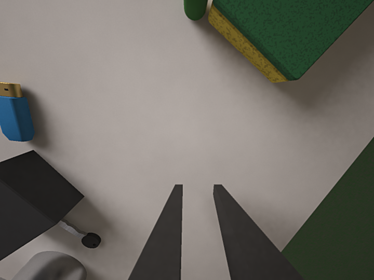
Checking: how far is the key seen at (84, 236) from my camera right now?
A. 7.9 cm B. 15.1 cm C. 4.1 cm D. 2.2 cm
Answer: B
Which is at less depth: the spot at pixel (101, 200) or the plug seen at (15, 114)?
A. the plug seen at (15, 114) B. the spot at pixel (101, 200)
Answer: A
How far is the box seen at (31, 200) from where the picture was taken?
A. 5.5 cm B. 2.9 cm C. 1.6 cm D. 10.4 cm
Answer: D
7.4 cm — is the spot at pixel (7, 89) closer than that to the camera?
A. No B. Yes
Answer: A
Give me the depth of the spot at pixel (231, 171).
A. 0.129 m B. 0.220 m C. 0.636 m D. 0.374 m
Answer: A
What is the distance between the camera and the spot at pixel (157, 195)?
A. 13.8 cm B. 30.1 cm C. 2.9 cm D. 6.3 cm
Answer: A
